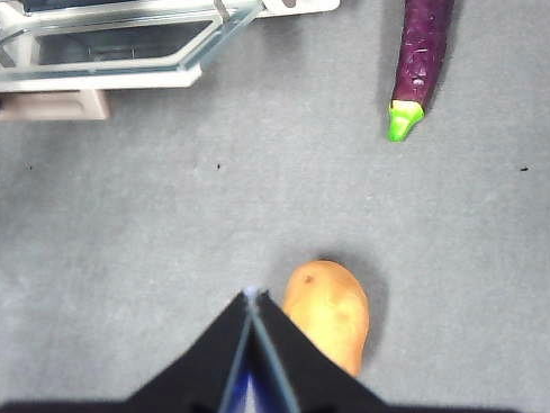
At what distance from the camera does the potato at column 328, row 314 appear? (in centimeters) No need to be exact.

35 cm

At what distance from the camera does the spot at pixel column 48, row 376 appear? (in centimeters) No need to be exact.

46 cm

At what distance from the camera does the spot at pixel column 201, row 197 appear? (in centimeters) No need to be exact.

46 cm

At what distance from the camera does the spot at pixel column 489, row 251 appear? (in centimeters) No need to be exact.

38 cm

